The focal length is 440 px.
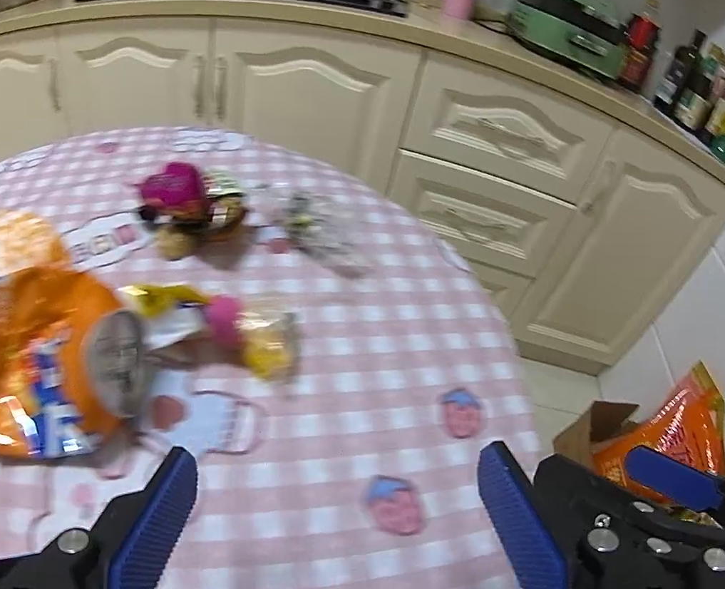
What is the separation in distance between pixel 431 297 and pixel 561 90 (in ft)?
2.165

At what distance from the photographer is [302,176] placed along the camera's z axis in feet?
1.195

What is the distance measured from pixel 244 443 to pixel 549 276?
974 mm

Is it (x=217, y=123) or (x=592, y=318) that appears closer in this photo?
(x=217, y=123)

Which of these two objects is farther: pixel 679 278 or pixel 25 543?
pixel 679 278

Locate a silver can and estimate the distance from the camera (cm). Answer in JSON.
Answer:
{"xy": [116, 354], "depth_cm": 17.3}

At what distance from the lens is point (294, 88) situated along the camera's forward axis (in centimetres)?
78.5

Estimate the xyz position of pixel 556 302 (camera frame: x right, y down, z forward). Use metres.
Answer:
(0.505, 0.013, 1.068)

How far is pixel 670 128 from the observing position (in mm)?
720

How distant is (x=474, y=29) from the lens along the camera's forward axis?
0.840 m

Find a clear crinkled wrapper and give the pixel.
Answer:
(316, 224)

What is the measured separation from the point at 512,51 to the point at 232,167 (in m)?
0.643

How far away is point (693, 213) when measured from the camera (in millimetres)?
805

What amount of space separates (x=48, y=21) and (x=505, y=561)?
3.865 feet

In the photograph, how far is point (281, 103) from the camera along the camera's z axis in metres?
0.810

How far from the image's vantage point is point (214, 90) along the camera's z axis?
797 millimetres

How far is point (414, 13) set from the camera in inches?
32.33

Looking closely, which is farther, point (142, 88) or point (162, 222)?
point (142, 88)

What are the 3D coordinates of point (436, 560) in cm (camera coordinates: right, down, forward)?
(3.5, 11.8, 16.9)
